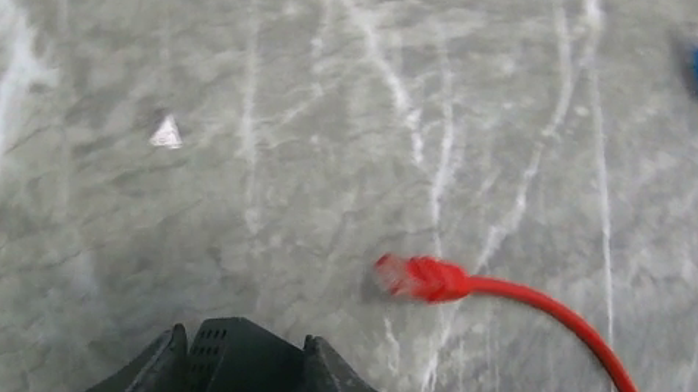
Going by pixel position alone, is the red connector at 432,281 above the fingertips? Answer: yes
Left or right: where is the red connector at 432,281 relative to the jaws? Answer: right
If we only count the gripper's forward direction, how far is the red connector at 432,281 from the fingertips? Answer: 5.0 centimeters
